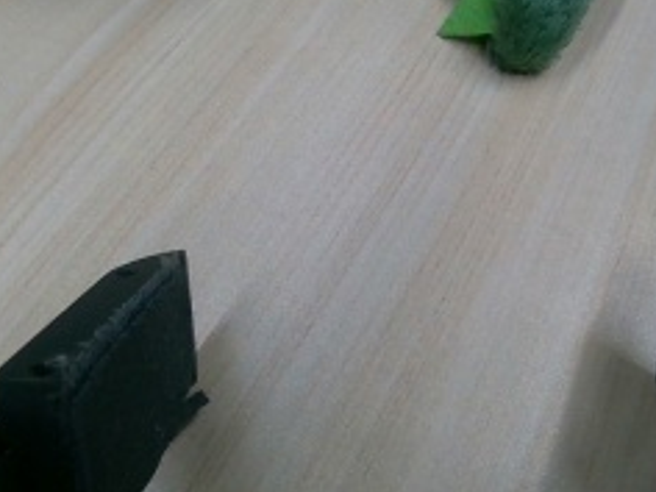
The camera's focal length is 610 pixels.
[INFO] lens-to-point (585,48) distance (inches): 5.4
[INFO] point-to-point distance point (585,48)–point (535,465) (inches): 3.8
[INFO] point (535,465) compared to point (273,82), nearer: point (535,465)
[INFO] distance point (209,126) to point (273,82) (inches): 0.7
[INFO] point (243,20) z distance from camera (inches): 5.8
